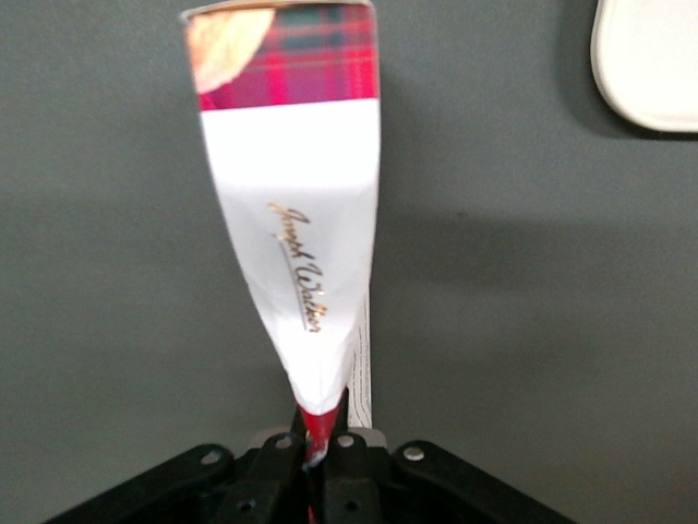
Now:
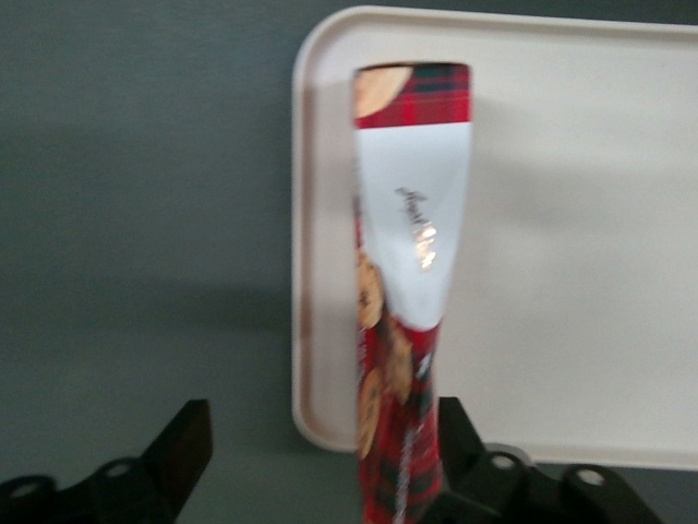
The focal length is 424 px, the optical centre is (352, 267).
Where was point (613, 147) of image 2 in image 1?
out of view
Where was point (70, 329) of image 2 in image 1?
out of view
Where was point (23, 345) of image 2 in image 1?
out of view
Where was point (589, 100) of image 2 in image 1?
out of view
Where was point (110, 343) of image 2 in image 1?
out of view
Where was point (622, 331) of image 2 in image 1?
out of view
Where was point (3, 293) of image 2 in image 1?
out of view
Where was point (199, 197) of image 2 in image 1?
out of view
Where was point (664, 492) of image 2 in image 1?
out of view
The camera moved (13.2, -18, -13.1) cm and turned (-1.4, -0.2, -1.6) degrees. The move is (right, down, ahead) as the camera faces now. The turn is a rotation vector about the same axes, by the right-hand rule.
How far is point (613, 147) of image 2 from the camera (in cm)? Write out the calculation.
In image 1: out of view, so can't triangulate
Estimated depth ≈ 23.4 cm
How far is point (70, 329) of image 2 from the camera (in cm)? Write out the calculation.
In image 1: out of view, so can't triangulate
Estimated depth ≈ 27.8 cm
